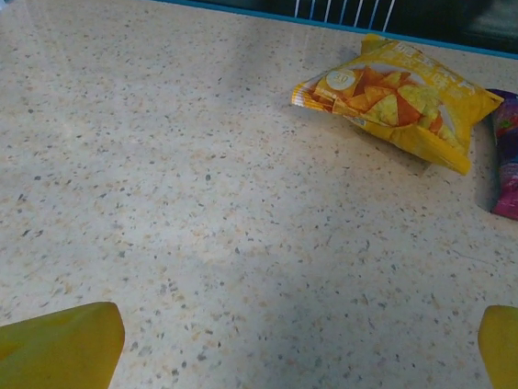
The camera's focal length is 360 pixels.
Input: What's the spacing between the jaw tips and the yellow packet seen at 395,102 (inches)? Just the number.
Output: 7.6
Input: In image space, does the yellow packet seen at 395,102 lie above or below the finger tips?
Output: above
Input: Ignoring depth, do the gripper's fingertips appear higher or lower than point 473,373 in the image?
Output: higher
